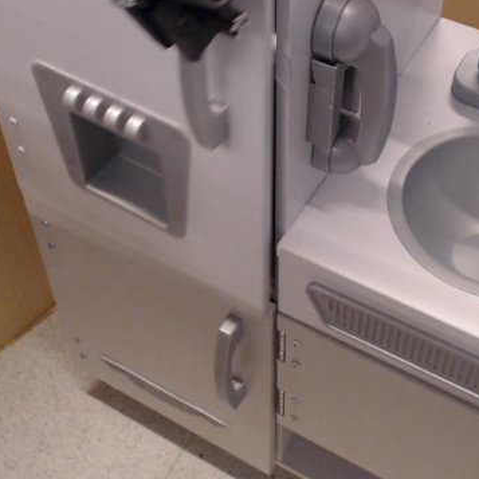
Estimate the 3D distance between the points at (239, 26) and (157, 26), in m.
0.065
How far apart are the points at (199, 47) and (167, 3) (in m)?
0.045
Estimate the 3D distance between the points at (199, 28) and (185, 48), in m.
0.015
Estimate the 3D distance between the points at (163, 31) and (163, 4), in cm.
4.7
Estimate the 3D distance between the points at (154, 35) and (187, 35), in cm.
3.8
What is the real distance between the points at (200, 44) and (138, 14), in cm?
3.7
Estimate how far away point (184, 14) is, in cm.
39.4
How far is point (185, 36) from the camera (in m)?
0.404
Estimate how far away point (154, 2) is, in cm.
42.7
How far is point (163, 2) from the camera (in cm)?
39.9
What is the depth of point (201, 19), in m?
0.393
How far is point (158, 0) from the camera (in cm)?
40.7
